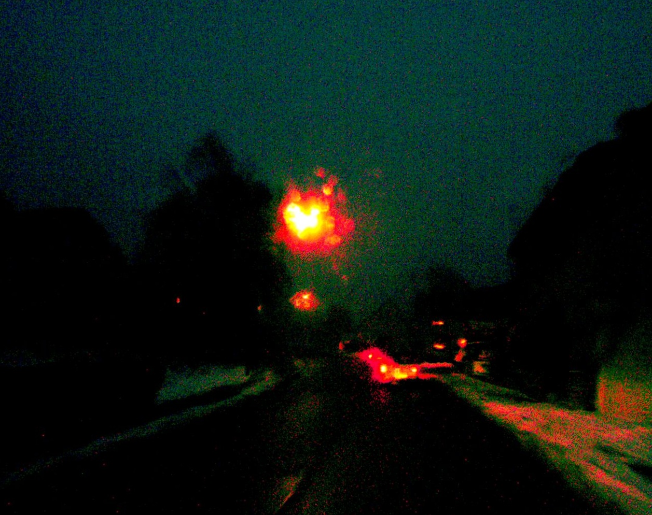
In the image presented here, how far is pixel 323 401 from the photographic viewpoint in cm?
1451

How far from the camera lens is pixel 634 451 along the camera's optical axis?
6079 mm

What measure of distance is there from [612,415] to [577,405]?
3.78 feet

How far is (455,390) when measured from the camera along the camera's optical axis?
16.2 meters

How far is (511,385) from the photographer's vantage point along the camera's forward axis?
637 inches

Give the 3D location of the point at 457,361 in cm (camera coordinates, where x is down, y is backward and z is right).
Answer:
(581, -2814, 750)

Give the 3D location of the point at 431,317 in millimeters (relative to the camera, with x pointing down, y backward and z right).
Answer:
(6682, -58075, 12174)

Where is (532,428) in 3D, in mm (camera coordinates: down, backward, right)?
(2929, -8093, 3583)

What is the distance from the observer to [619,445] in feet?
21.4

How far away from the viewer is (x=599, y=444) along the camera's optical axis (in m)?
6.65

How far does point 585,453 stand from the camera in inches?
239

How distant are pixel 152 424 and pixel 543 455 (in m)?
7.07

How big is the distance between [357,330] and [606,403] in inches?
2515

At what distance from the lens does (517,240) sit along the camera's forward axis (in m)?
22.0

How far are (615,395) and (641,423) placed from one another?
1.73 meters

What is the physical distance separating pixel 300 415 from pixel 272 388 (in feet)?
24.1

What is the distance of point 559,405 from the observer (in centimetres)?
1110
